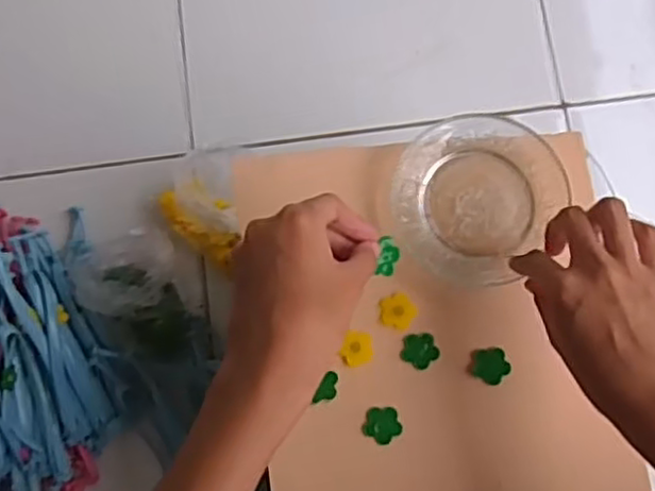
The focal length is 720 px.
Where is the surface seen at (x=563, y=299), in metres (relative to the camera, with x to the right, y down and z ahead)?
(0.126, 0.029, 0.385)

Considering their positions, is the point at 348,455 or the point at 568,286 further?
the point at 348,455

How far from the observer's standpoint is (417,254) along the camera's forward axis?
48.3 cm

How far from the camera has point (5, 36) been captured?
2.579 feet

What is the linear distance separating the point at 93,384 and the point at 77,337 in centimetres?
4.5

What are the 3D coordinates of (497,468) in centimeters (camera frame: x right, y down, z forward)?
(10.6, 13.9, 45.1)

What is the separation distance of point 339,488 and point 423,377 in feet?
0.287

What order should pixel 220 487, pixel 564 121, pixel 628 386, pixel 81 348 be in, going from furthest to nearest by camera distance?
pixel 564 121
pixel 81 348
pixel 628 386
pixel 220 487

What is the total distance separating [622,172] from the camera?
29.50 inches

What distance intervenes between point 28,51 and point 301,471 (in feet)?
1.896

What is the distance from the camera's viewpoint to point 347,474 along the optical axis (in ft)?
1.497

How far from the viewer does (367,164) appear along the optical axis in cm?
49.9

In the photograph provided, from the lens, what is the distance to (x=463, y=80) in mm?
769

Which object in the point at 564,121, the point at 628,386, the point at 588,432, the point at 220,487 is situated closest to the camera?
the point at 220,487

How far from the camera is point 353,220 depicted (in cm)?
40.3

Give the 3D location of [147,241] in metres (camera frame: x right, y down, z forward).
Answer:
(-0.171, -0.004, 0.686)

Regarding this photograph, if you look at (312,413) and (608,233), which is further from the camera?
(312,413)

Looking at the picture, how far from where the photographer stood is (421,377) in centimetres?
46.7

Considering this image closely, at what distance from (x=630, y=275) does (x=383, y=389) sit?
168 mm

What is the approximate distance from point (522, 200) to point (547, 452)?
0.163 m

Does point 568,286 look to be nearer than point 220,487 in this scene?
No

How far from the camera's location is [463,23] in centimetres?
77.4

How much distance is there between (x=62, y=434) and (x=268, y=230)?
0.411m
